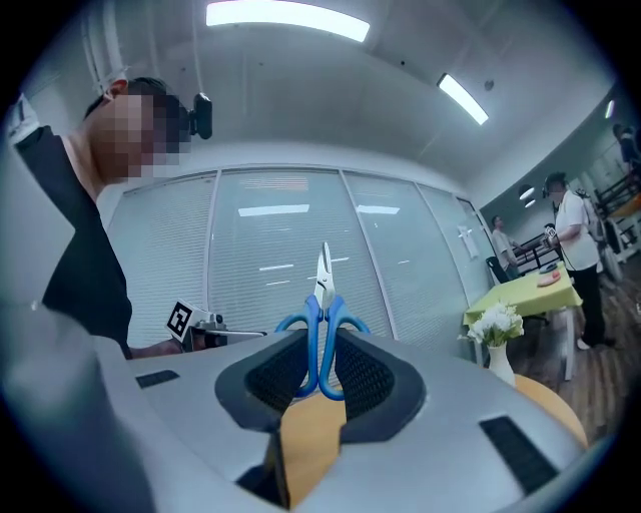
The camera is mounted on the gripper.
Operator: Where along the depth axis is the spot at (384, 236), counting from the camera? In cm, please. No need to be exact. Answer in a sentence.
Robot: The camera sees the spot at (384, 236) at a depth of 120cm.
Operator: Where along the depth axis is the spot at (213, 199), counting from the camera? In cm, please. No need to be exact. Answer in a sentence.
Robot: The camera sees the spot at (213, 199) at a depth of 95cm.
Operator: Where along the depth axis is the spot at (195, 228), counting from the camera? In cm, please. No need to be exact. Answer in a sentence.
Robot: The camera sees the spot at (195, 228) at a depth of 85cm.
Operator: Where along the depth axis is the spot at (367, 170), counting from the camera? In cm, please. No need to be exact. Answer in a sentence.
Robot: The camera sees the spot at (367, 170) at a depth of 149cm.
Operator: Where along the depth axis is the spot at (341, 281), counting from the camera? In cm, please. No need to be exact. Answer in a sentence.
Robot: The camera sees the spot at (341, 281) at a depth of 96cm.
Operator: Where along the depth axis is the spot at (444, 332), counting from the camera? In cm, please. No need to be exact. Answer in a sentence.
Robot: The camera sees the spot at (444, 332) at a depth of 101cm.
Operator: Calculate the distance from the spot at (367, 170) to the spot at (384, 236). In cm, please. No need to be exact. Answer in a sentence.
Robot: The spot at (367, 170) and the spot at (384, 236) sit about 83cm from each other.
